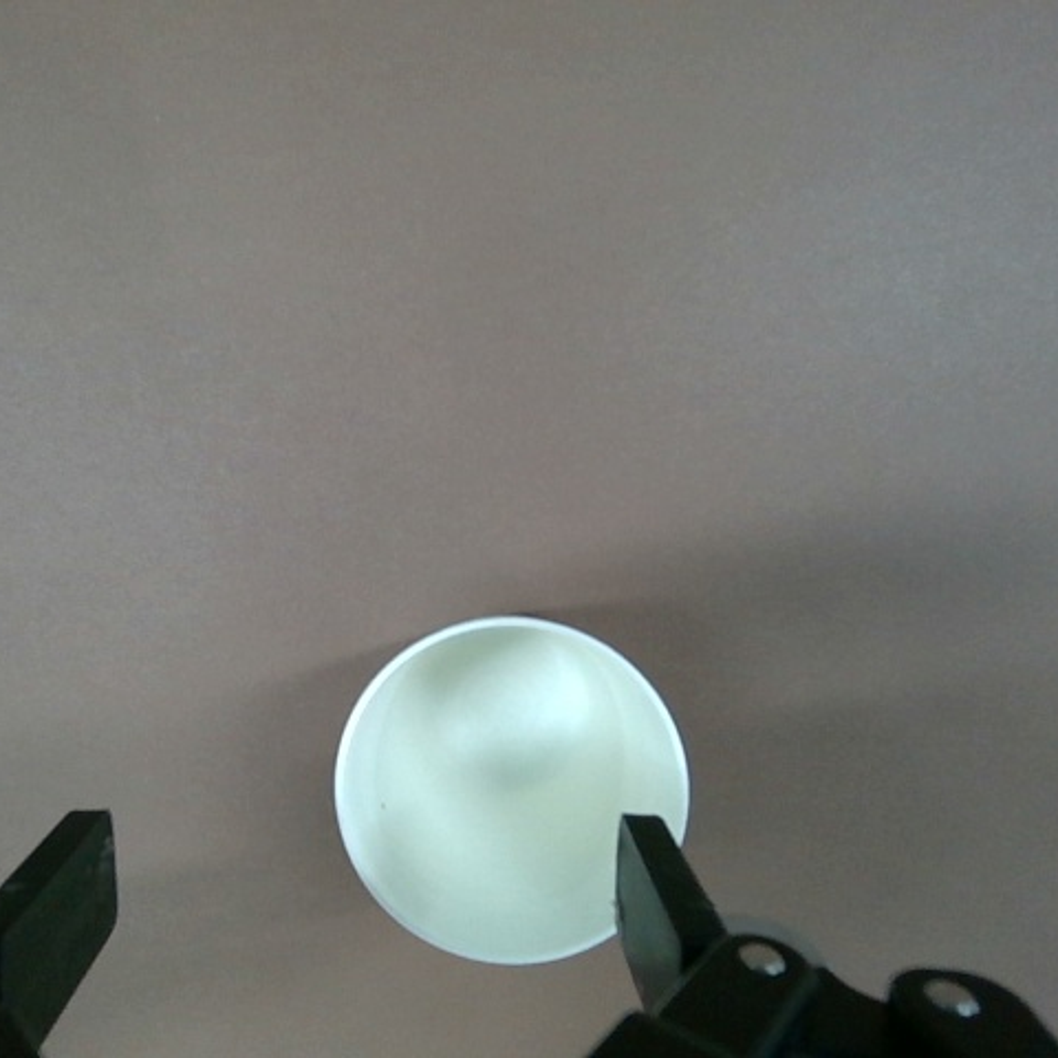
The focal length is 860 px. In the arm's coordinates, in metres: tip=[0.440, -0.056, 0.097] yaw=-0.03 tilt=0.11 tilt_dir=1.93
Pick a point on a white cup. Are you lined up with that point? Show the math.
White cup: at (497, 748)
Going straight down, the gripper lands at: (389, 778)
Error right in the image: about 0.029 m
Error up in the image: about -0.003 m
Image right, in the arm's axes = (cos(yaw), sin(yaw)) = (cos(-0.03), sin(-0.03)) = (1.000, -0.030)
Image up, in the arm's axes = (-sin(yaw), cos(yaw)) = (0.030, 1.000)
Move = error right * image right + error up * image up = 0.029 * (1.000, -0.030) + (-0.003) * (0.030, 1.000) = (0.029, -0.004) m
Target = tip + move = (0.440, -0.056) + (0.029, -0.004) = (0.469, -0.060) m
Length of the move = sqrt(0.029^2 + (-0.004)^2) = 0.029 m
Lined up (within 0.02 m)? 0.029 >= 0.02, so no
